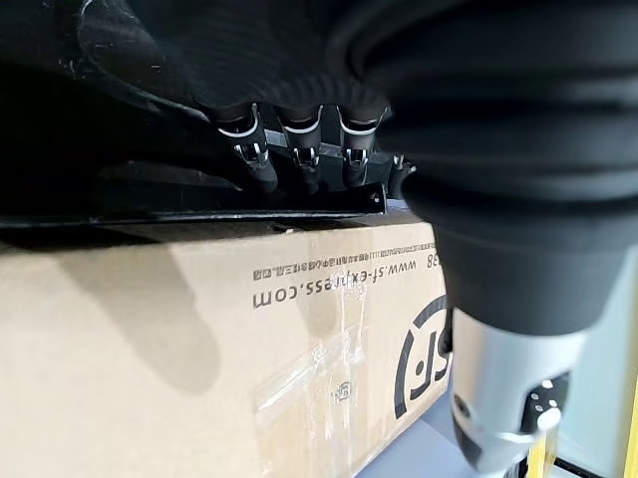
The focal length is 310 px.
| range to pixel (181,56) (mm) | 87 |
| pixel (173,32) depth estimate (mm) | 74 |
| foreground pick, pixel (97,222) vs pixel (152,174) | pixel (97,222) |
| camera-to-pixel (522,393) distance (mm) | 64 |
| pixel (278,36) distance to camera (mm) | 69 |
